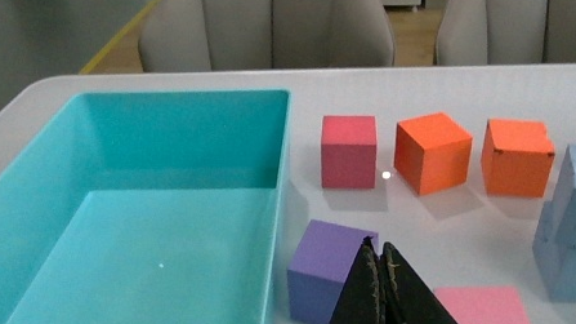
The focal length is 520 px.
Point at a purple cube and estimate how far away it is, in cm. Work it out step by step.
Location: (327, 269)
Endpoints: (299, 321), (347, 225)
Size in pixels = √((347 − 299)² + (321 − 225)²) = 107 px
True size ≈ 8.6 cm
Distance = focal length × true size / size in pixels = 520 × 8.6 / 107 = 41.8 cm
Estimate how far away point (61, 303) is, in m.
0.441
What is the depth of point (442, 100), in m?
0.747
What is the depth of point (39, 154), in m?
0.483
